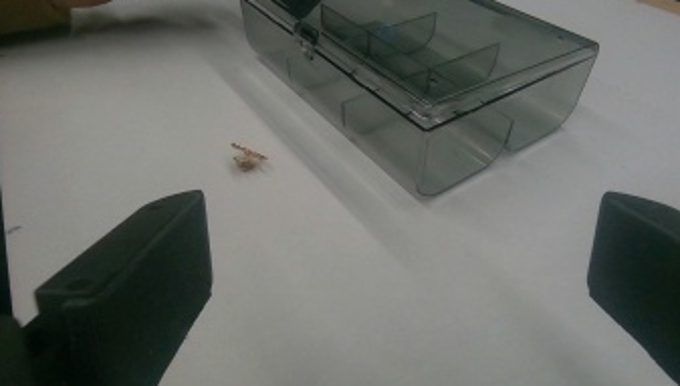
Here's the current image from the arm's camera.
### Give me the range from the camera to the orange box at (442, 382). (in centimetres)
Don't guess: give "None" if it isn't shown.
None

### At which pixel can you see the box, and how far away, in centimetres? Don't guess: give "None" if it isn't shown.
(428, 51), 31.3cm

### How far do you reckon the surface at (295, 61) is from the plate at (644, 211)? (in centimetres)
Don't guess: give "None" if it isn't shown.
None

